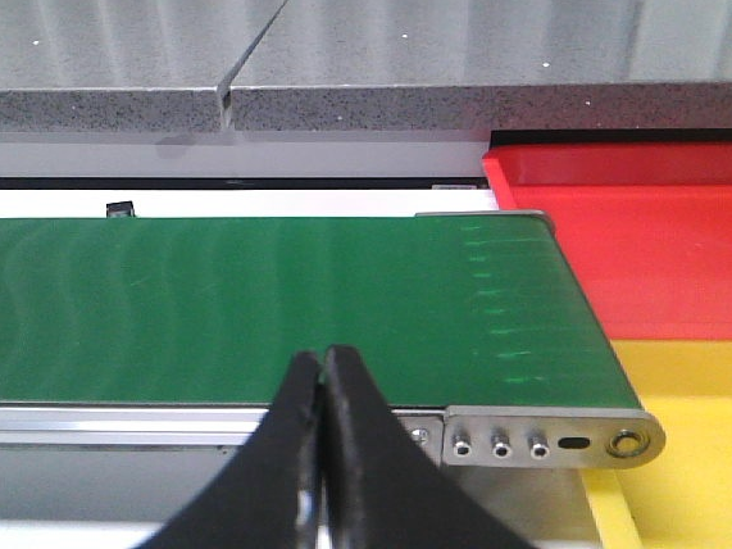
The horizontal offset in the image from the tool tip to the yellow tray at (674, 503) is 6 inches to the right.
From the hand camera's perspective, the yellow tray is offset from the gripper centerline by 5 inches down.
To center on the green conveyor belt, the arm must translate right.
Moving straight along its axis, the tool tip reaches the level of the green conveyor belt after 7 inches.
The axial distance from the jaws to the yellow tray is 5 inches.
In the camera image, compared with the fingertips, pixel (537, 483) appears lower.
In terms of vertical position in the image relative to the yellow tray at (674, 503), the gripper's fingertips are further up.
